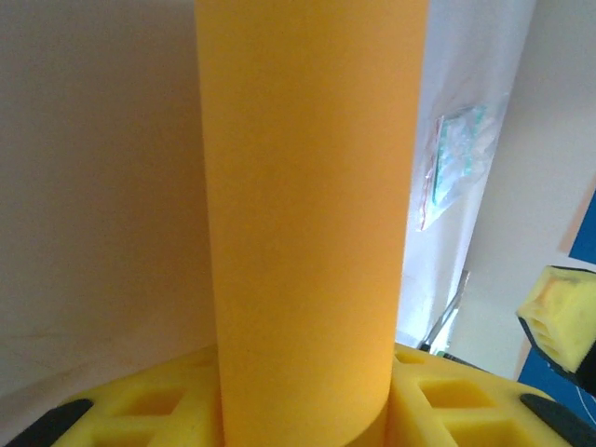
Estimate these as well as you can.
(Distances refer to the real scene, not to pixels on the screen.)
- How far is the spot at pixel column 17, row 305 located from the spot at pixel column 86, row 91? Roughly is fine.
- 5 centimeters
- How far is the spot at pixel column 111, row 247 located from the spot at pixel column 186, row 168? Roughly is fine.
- 3 centimeters
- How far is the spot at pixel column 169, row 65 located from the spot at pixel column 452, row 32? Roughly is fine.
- 21 centimeters
